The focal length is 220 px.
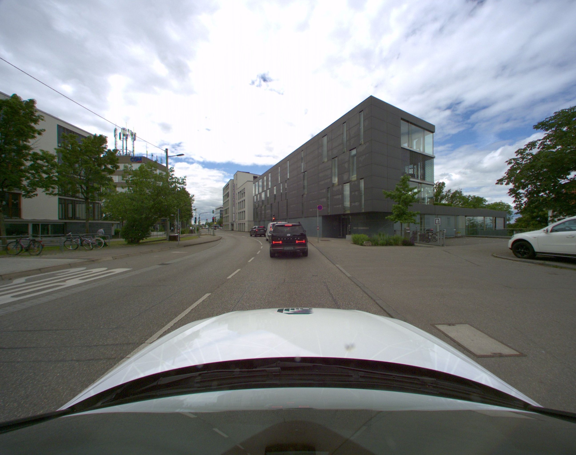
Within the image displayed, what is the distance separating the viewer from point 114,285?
20.0 feet

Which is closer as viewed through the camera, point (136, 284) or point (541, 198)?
point (136, 284)

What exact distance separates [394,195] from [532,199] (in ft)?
24.1

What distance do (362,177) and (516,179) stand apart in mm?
10929

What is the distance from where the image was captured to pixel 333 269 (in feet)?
24.7

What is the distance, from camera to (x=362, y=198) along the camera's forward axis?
20.7 m

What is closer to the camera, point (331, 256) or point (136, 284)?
point (136, 284)

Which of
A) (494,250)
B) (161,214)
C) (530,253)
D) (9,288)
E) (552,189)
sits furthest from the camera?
(161,214)

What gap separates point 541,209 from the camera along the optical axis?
1128cm

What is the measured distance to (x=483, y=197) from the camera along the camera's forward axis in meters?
67.1

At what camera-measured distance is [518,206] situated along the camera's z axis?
11601mm

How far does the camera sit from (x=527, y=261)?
8247 millimetres

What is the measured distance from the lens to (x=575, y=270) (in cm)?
671

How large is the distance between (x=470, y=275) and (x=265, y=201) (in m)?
42.7

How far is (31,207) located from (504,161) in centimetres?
3836

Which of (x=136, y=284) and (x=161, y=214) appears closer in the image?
(x=136, y=284)

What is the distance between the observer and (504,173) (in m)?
11.3

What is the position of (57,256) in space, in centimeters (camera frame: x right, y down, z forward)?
(-1131, 144, 1038)

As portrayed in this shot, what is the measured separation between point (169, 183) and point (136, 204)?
4679mm

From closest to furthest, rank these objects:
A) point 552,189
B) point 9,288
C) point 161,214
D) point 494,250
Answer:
1. point 9,288
2. point 552,189
3. point 494,250
4. point 161,214

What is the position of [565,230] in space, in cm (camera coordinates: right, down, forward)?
(964, 14, 760)

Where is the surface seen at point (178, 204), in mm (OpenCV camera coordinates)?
(-9501, -1809, 18038)

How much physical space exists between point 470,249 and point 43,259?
22143 millimetres
